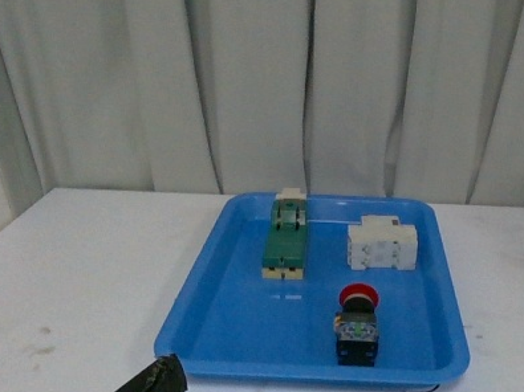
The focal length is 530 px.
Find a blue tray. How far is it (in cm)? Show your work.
Location: (238, 323)
Edges: (187, 279), (455, 299)
Apparent size = √((455 − 187)² + (299 − 279)²) = 269 px
Physical size ≈ 25.9 cm
Distance = focal length × physical size ÷ apparent size = 530 × 25.9 ÷ 269 = 51.0 cm
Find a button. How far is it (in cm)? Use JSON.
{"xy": [356, 323], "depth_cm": 46.6}
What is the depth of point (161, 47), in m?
0.623
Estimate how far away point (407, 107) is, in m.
0.656
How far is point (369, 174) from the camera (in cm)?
71.6
